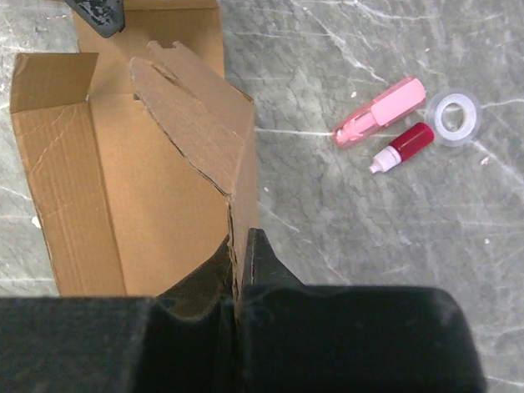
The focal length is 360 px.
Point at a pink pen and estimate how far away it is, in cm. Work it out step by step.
Position in the image: (402, 98)
Opposite edges: (335, 143), (422, 85)
Size in the image = sqrt((422 - 335)^2 + (143 - 85)^2) = 105 px
Physical size ≈ 8.6 cm
Depth = focal length * physical size / size in the image = 360 * 8.6 / 105 = 29.5 cm
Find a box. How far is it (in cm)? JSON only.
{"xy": [137, 148], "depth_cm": 24.3}
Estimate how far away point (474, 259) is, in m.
0.343
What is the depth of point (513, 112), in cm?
32.7
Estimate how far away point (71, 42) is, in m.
0.268
